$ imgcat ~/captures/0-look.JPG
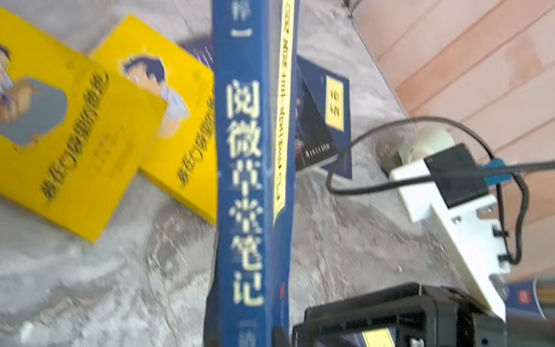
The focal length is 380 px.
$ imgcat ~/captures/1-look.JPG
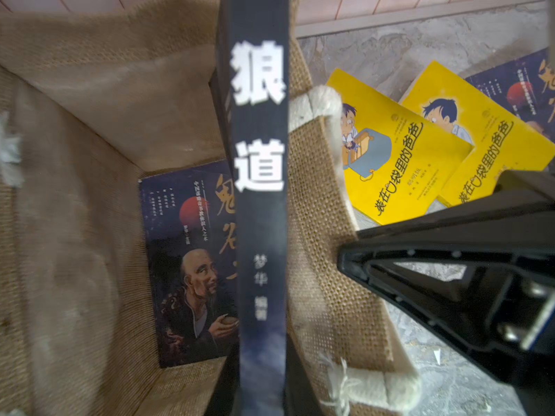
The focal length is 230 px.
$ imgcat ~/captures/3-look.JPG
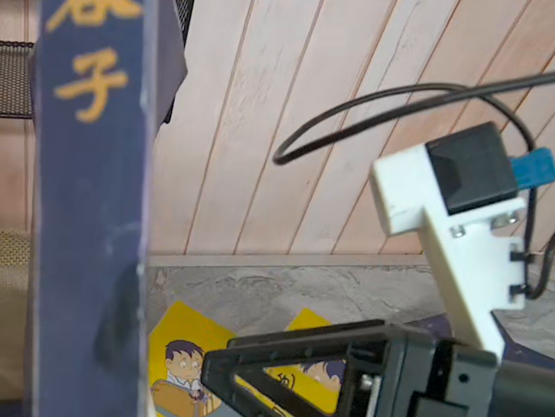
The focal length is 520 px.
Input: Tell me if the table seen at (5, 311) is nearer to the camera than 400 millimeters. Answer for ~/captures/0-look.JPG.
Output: Yes
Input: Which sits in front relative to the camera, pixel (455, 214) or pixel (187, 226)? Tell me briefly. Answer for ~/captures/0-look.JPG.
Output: Pixel (455, 214) is closest.
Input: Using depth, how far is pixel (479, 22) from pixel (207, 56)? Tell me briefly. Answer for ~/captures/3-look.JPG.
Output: The distance is about 270 millimeters.
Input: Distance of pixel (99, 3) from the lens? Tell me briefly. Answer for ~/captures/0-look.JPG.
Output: That's 437 millimeters.
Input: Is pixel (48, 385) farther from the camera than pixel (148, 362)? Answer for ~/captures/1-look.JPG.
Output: No
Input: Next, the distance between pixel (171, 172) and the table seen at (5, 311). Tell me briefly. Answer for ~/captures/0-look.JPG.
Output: I'd say 174 millimeters.
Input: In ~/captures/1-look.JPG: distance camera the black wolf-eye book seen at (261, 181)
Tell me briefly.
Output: I'd say 51 millimeters.
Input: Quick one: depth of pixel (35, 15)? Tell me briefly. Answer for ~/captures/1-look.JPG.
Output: 110 millimeters, roughly.
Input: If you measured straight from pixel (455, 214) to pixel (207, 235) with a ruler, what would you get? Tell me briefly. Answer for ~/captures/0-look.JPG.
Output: Estimated: 252 millimeters.
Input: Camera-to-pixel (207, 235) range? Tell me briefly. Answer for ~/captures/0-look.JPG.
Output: It's roughly 401 millimeters from the lens.
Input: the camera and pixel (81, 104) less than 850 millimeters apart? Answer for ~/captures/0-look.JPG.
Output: Yes
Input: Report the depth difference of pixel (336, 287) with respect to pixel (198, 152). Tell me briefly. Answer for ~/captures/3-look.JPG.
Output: It's 97 millimeters farther away.
